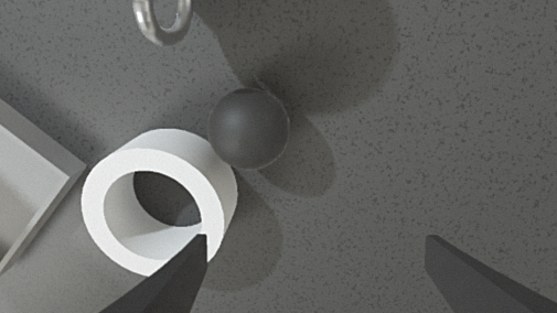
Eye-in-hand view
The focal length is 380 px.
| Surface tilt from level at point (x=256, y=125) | 30° |
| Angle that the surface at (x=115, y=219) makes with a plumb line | 0° |
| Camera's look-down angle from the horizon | 68° |
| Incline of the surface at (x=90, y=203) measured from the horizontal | 0° |
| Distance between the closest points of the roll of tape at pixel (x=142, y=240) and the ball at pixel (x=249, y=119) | 1.3 centimetres |
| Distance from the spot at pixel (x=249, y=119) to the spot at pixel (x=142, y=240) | 15.0 centimetres |
